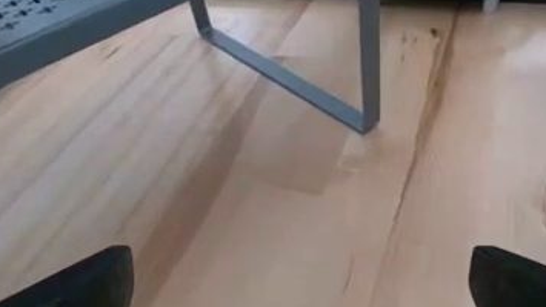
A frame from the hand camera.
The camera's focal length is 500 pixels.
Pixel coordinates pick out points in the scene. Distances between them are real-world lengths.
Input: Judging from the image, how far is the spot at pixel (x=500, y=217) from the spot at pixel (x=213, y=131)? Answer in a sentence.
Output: As the crow flies, the spot at pixel (x=500, y=217) to the spot at pixel (x=213, y=131) is 20.4 cm.
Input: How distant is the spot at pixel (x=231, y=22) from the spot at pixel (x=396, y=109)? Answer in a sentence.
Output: The real-world distance between the spot at pixel (x=396, y=109) and the spot at pixel (x=231, y=22) is approximately 21.5 cm.
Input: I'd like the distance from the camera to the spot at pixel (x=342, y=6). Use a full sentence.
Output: The camera's distance to the spot at pixel (x=342, y=6) comes out to 49.2 cm.
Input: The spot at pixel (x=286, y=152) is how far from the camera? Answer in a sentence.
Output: From the lens, the spot at pixel (x=286, y=152) is about 34.5 cm away.
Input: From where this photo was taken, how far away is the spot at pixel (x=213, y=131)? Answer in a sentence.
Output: The range from the camera to the spot at pixel (x=213, y=131) is 37.5 cm.
